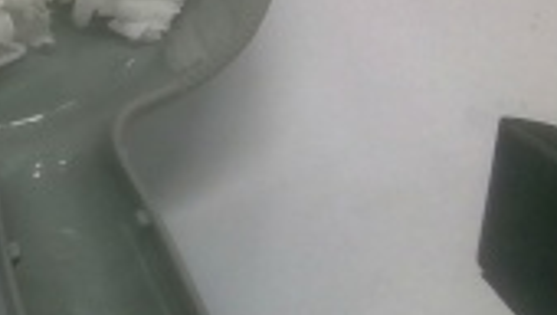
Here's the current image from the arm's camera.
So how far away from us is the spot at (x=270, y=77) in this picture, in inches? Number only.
7.9
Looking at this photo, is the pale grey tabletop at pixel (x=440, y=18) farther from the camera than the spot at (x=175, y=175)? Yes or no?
Yes.
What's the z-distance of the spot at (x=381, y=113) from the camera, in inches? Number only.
8.2
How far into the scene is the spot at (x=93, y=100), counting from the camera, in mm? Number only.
171
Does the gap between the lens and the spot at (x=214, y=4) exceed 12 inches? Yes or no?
No.
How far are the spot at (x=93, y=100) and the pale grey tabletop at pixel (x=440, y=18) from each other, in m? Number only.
0.125
